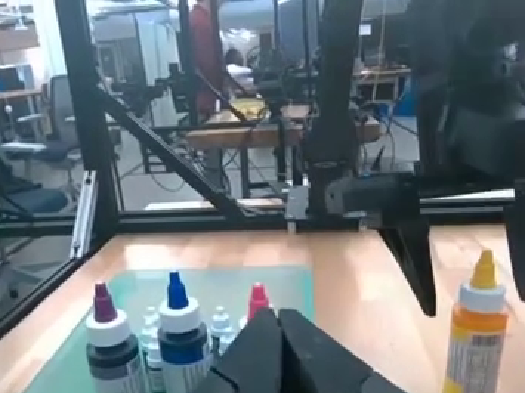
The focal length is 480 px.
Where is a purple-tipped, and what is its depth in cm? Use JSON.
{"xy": [113, 367], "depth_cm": 30.9}
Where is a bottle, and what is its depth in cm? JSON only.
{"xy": [473, 353], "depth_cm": 32.2}
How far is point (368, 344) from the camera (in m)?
0.438
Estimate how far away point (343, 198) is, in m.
0.295
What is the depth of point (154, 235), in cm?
79.8
